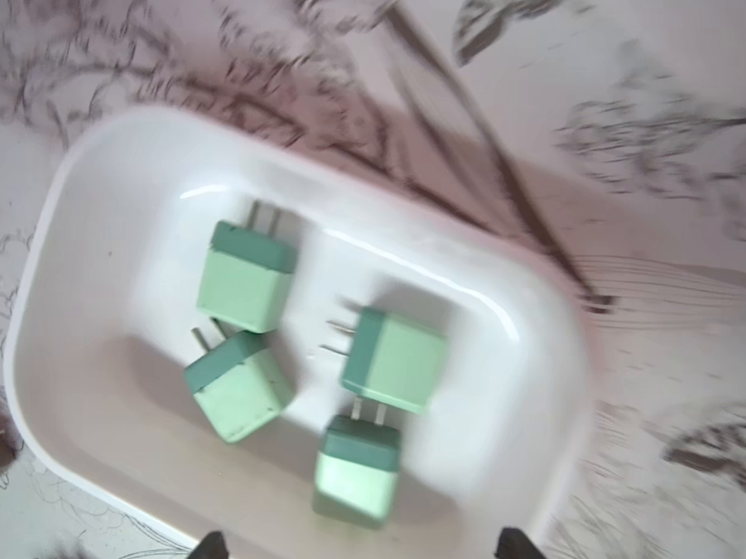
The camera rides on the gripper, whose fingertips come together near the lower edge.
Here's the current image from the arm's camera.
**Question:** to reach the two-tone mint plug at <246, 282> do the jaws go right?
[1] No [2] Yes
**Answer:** [1] No

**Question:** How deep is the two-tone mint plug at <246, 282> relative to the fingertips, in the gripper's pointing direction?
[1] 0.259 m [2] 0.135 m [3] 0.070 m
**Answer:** [2] 0.135 m

